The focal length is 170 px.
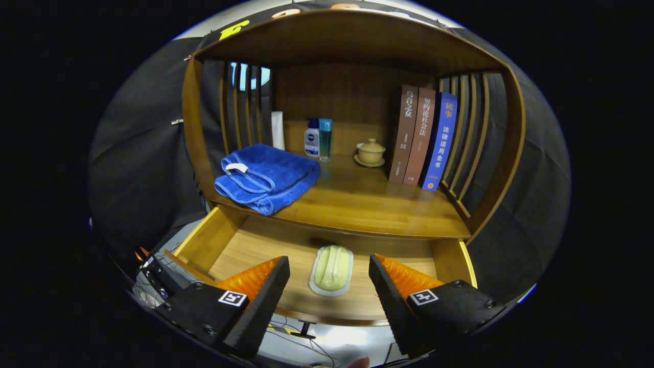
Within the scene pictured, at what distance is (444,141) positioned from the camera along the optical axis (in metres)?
0.287

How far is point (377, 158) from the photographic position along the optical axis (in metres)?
0.438

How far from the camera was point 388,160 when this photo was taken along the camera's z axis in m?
0.482

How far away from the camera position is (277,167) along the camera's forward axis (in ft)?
1.032

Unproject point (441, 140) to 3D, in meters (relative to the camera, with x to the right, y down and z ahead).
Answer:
(0.241, -0.124, 0.289)

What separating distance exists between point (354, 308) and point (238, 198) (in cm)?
30.5

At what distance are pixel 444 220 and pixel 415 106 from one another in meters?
0.272

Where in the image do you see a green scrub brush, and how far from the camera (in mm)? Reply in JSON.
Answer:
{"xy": [332, 270], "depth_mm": 269}

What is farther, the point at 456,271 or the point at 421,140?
the point at 421,140

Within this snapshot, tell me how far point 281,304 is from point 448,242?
1.120 feet

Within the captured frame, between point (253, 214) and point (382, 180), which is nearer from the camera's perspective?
point (253, 214)

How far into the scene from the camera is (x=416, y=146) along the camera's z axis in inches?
12.89

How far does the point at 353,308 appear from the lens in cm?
21.5

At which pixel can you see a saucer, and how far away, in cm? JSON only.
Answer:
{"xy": [369, 165], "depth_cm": 45.4}

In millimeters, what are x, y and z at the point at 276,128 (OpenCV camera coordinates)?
(-161, -215, 452)

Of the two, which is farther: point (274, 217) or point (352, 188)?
point (352, 188)

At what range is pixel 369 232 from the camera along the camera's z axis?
25.0 cm

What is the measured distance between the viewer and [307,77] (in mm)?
407

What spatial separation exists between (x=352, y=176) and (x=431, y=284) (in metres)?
0.358
